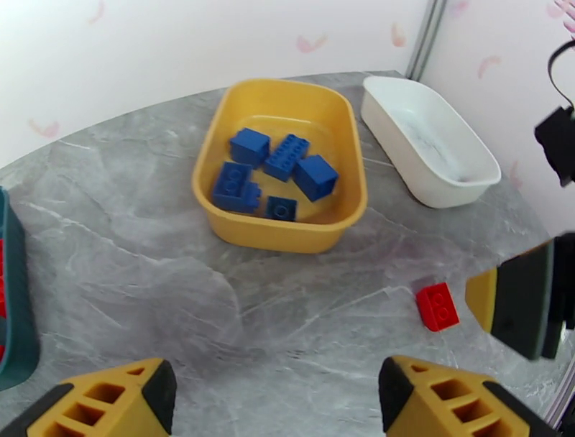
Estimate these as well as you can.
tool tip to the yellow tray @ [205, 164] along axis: 223mm.
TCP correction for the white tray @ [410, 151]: Right by 162mm / up by 9mm.
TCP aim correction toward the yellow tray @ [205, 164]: Left by 73mm / up by 5mm.
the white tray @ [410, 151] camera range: 342mm.
